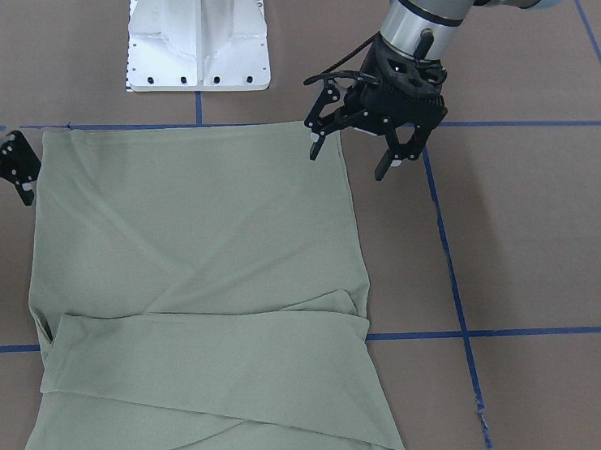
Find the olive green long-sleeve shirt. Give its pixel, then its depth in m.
(210, 383), 0.800 m
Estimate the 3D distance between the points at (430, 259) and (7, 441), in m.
0.69
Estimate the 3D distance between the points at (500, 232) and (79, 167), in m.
0.71
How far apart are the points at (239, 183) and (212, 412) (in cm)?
38.6
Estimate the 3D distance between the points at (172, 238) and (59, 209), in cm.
19.2
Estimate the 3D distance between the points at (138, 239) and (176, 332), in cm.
17.0
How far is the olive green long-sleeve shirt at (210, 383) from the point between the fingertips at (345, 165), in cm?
35.5
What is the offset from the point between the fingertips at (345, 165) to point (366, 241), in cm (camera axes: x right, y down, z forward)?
6.8, 9.0, 18.1
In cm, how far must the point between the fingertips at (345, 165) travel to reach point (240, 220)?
23.4
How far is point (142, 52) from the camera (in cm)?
105.1
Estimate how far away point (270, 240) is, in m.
0.91
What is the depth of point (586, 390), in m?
0.83
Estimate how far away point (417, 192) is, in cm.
96.5
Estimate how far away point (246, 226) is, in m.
0.91
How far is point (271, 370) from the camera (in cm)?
80.9
